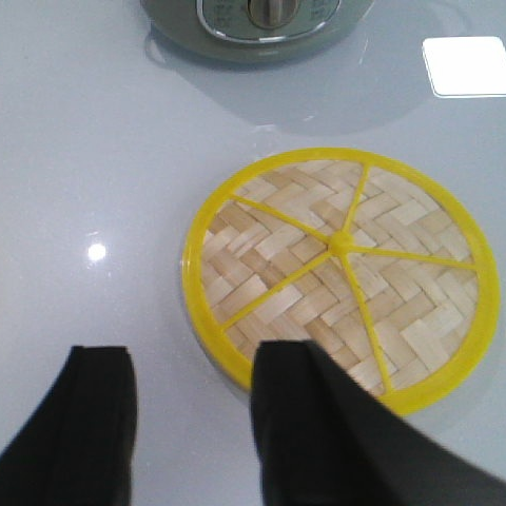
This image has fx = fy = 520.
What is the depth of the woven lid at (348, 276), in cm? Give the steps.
Physical span ~ 21.7 cm
Edge pixels: (186, 249), (498, 302)
Span in pixels = sqrt((498 - 186)**2 + (302 - 249)**2) = 316 px
Depth = focal length * physical span / span in pixels = 520 * 21.7 / 316 = 35.7 cm
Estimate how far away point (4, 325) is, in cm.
38.9
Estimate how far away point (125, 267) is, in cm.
40.8
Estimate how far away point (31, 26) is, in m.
0.566
